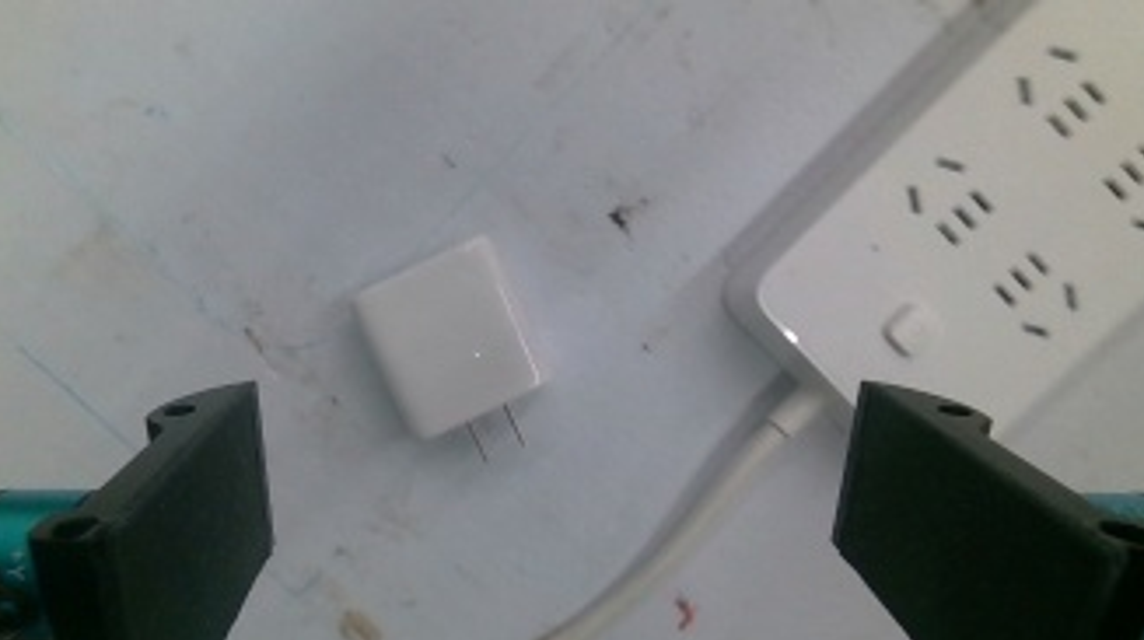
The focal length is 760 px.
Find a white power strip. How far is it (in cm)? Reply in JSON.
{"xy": [1030, 211], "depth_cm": 21.8}
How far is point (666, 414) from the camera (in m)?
0.254
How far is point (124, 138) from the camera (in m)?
0.243
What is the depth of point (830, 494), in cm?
25.8
